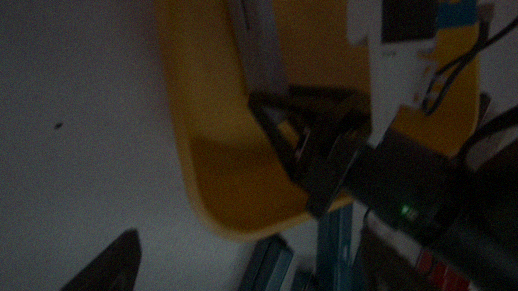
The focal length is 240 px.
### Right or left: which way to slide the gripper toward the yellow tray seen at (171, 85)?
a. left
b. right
a.

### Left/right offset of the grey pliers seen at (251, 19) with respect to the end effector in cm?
0.5 centimetres to the right

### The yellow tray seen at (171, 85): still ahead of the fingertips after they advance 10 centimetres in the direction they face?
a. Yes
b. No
b.

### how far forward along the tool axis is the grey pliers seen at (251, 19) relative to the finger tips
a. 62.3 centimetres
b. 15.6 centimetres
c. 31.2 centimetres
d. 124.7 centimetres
b.

